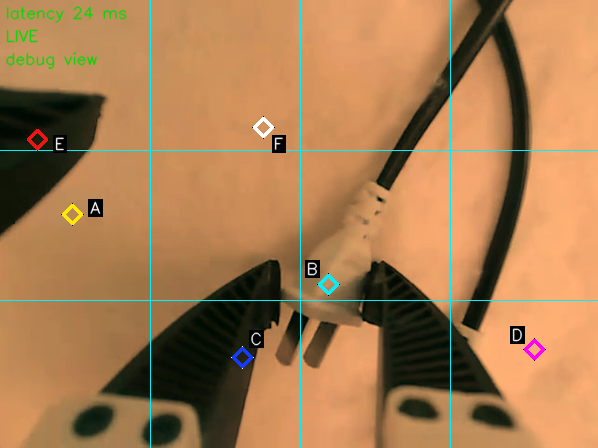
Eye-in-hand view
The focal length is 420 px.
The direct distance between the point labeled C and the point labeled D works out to 86 mm.
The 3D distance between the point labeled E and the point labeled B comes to 77 mm.
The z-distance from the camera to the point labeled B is 115 mm.
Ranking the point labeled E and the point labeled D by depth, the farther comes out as the point labeled D.
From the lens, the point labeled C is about 100 mm away.
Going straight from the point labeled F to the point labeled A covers 61 mm.
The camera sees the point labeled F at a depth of 113 mm.
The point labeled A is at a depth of 121 mm.
